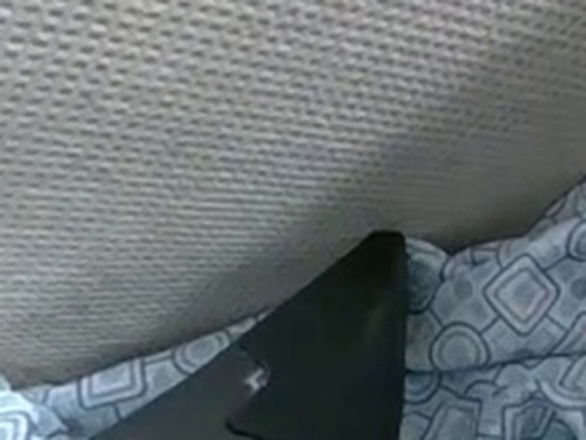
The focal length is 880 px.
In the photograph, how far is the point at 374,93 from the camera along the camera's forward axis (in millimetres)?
94

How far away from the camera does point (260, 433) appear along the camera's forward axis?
64 mm

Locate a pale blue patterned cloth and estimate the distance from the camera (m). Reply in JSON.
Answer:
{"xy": [525, 414], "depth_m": 0.109}

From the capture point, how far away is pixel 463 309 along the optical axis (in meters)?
0.110

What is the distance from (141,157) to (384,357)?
0.033 meters

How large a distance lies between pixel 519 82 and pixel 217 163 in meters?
0.035

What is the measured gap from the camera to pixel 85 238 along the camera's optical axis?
10.8 cm

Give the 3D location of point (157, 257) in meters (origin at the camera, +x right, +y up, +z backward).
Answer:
(-0.016, -0.004, -0.114)

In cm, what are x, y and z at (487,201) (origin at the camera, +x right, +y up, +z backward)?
(2.6, 0.2, -11.6)

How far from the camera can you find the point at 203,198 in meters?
0.106

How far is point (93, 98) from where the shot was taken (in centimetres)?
8.7

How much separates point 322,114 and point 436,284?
2.9 cm

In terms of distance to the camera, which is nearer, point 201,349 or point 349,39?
point 349,39

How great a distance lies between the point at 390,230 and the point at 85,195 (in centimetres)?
3.9

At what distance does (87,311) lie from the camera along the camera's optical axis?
4.82 inches

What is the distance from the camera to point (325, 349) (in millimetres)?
76
